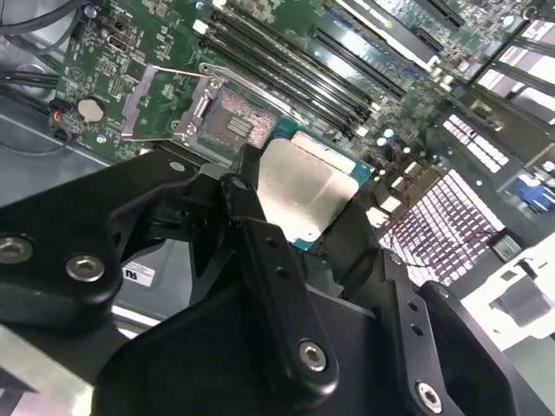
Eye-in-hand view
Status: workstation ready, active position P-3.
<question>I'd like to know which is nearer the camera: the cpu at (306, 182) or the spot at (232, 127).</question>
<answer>the cpu</answer>
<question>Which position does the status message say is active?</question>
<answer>P-3</answer>
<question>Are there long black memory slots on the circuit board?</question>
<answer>Yes, several long black slots run side by side on the board.</answer>
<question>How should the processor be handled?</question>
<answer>Hold it by its edges and avoid touching the contacts on its underside.</answer>
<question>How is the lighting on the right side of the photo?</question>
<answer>Very bright, with washed-out areas</answer>
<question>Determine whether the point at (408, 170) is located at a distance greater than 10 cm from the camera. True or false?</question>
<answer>true</answer>
